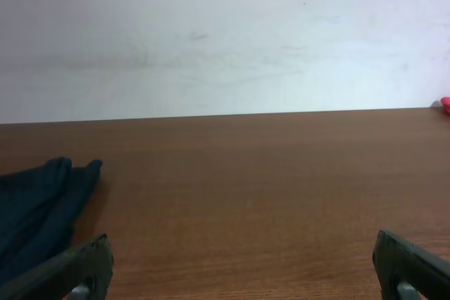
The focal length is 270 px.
**Question:** How far does the TCP still need to travel forward to reach the level of the soft dark navy-blue garment at (32, 200)?
(1) 377 mm
(2) 188 mm
**Answer:** (2)

**Question:** what's the side-to-side gap from the fingers to the soft dark navy-blue garment at (32, 200)
(1) 253 mm right
(2) 253 mm left
**Answer:** (2)

